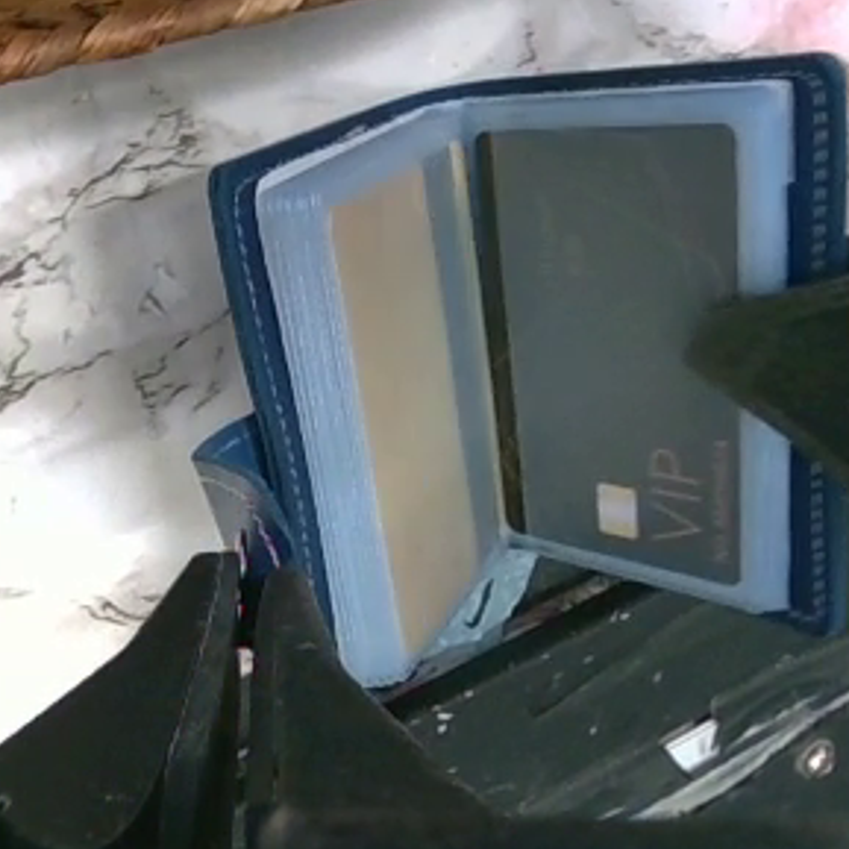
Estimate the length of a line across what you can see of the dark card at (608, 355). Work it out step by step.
True size ≈ 8.3 cm
Opposite edges: (608, 130), (608, 553)
Size in pixels = 553 - 130 = 423 px
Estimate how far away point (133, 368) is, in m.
0.223
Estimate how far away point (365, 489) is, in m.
0.203
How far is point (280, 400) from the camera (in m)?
0.187
